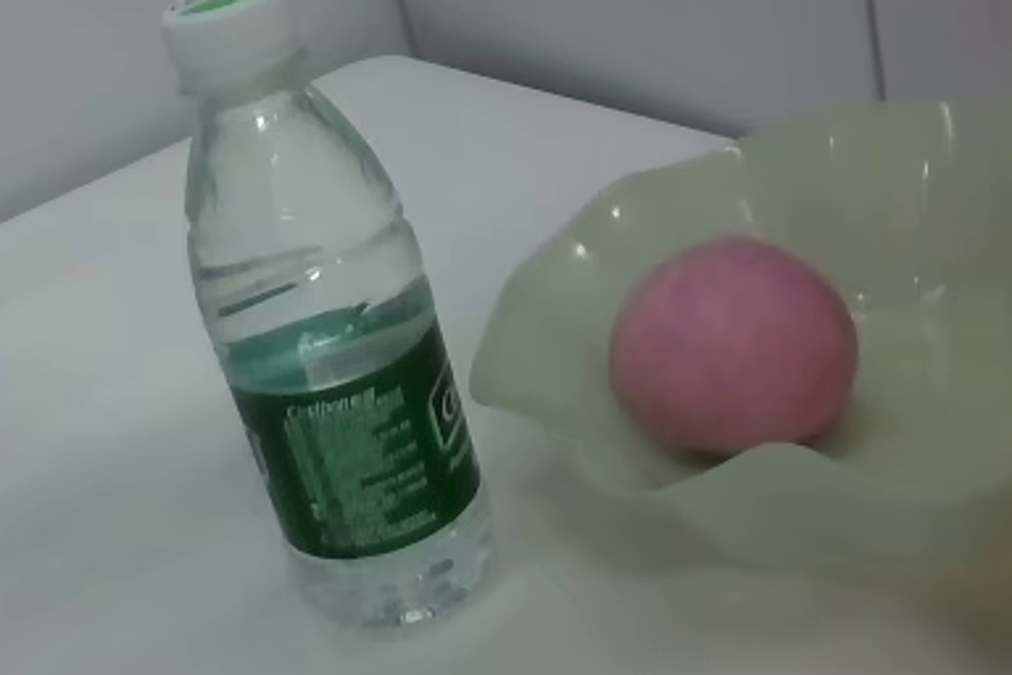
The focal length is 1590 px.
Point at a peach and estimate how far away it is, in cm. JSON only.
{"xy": [733, 341], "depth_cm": 42.8}
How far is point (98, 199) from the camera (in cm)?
83.7
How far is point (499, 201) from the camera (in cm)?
67.8
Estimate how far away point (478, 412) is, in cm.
53.2
